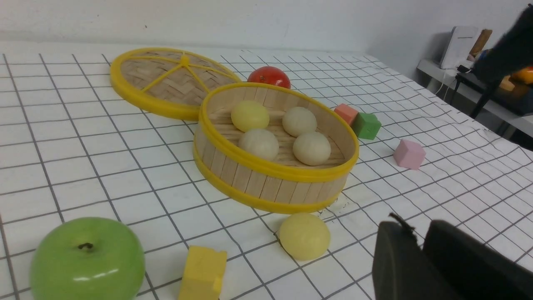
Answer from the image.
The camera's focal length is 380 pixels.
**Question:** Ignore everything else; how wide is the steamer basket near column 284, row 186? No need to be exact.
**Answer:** 19 centimeters

